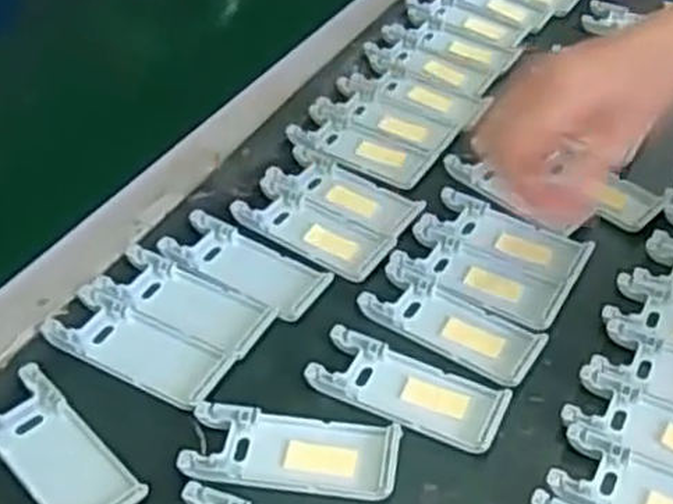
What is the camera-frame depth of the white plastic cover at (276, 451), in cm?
43.9
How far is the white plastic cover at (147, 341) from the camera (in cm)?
48.3
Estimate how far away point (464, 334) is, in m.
0.501
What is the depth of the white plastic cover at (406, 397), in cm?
46.9
